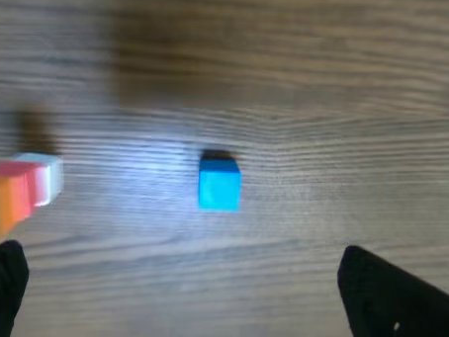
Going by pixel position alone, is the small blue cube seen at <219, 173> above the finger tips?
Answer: Yes.
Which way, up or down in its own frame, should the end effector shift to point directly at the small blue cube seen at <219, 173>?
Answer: In the gripper's own frame, pointing straight at the small blue cube seen at <219, 173> requires the gripper to move down.
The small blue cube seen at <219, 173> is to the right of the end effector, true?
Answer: yes
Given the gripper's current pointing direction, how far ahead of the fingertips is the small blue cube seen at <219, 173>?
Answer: The axial distance from the jaws to the small blue cube seen at <219, 173> is 4 in.
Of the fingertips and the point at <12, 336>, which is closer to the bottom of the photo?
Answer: The point at <12, 336> is closer to the bottom edge than the fingertips.
